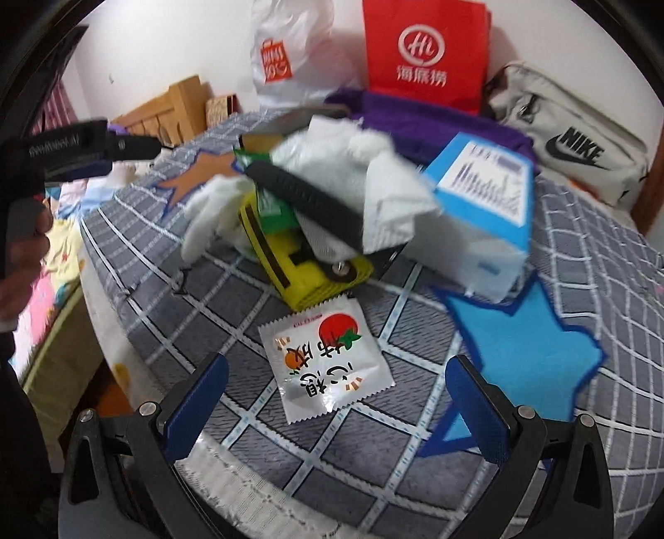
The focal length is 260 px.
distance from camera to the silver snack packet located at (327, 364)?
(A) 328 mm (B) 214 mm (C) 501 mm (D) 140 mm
D
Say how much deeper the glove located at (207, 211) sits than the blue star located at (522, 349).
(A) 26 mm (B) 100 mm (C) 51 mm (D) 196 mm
C
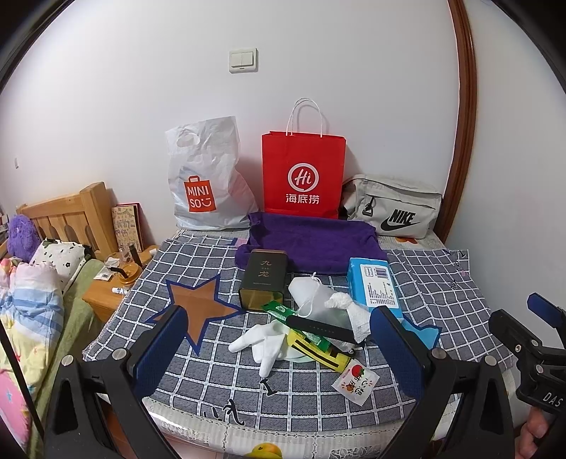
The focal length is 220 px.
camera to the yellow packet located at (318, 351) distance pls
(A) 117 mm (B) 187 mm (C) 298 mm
C
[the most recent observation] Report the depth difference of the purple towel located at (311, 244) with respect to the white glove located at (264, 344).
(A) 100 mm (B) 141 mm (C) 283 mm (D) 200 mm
C
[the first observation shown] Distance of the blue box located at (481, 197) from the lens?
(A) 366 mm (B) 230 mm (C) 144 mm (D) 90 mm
C
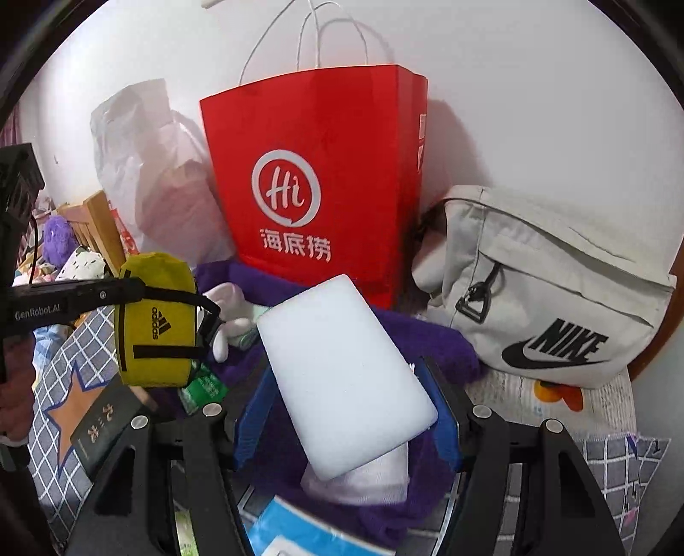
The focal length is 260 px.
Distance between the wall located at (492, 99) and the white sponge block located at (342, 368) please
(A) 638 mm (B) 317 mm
B
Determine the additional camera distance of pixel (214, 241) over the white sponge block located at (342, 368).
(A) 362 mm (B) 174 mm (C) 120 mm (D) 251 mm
D
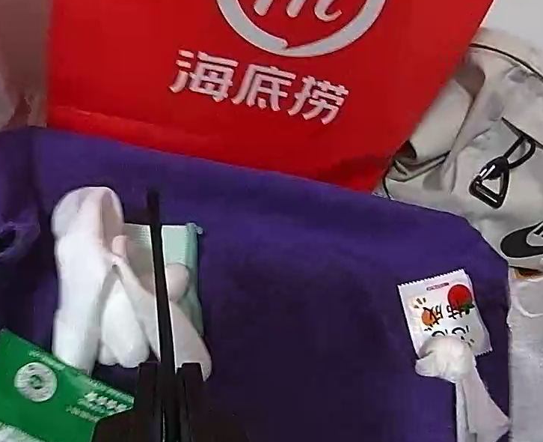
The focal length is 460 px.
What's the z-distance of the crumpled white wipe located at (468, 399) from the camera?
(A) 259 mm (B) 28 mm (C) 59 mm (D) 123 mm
A
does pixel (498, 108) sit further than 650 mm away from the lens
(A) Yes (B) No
B
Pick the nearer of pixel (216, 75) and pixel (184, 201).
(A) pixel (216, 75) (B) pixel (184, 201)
A
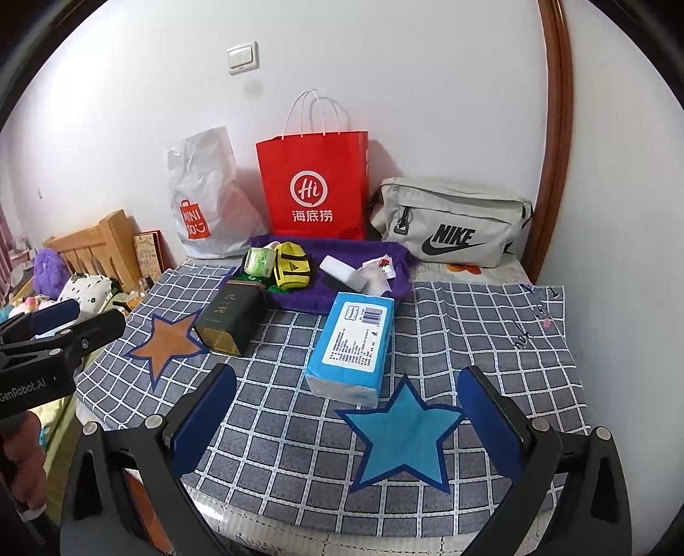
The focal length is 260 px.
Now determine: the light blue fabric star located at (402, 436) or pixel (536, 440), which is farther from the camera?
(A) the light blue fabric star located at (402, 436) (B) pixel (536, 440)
A
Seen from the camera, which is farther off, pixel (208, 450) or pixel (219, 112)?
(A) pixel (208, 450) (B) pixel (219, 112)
B
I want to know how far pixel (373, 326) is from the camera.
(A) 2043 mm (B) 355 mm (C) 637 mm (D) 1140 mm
B
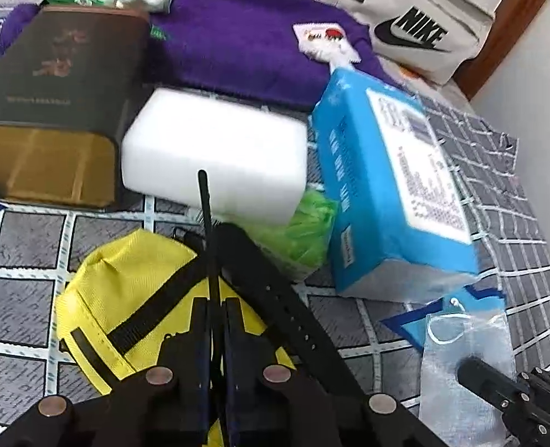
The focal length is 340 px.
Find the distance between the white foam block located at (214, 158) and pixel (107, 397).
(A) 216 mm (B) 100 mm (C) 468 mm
B
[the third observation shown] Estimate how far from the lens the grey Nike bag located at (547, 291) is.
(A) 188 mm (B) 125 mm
A
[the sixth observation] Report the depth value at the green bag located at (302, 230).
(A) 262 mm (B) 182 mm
B
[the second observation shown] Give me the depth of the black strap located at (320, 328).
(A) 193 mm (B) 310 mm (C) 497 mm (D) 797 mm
B
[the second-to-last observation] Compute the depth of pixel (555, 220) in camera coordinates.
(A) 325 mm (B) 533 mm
B
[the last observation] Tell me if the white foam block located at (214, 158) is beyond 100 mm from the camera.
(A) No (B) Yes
B
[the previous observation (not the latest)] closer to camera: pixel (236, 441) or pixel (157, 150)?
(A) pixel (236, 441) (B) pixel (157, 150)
A
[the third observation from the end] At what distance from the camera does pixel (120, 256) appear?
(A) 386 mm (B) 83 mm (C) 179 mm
C
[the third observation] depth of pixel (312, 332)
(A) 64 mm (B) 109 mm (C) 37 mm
B
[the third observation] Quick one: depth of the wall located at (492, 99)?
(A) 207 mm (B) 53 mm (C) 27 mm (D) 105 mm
A
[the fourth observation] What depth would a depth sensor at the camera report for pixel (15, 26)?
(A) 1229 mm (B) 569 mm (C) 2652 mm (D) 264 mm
D
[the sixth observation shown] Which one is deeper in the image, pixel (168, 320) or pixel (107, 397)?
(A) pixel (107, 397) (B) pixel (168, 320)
B
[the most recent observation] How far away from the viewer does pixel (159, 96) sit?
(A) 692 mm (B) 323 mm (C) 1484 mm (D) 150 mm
D
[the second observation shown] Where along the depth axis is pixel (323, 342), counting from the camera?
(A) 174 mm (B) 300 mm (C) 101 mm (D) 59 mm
B
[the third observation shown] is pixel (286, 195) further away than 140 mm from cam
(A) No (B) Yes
B
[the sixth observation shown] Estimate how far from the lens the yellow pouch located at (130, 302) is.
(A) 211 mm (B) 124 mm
B
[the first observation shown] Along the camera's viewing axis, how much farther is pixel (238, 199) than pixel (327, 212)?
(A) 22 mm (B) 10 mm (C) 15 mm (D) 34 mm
D
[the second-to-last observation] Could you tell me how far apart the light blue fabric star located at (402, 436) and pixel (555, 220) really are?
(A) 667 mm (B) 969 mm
A
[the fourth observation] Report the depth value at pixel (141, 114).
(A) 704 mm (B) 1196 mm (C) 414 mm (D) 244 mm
D
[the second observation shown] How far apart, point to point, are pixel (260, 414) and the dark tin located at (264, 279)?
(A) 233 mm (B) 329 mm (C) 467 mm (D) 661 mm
A
